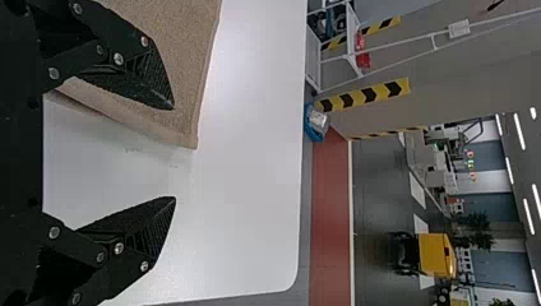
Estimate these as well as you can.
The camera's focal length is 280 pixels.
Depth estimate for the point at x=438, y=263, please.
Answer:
Depth: 387 cm.
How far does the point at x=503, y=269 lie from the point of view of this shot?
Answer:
Approximately 1095 cm.
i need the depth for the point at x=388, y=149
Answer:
It's about 481 cm away.
